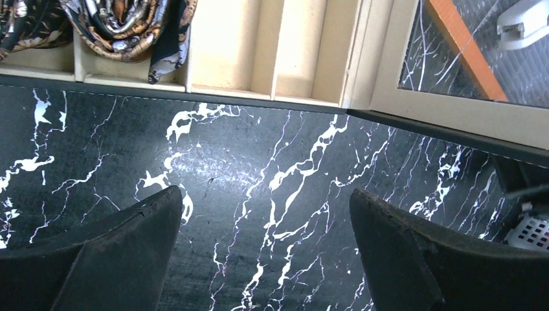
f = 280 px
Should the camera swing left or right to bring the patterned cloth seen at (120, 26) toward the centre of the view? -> left
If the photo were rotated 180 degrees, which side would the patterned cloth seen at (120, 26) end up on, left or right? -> right
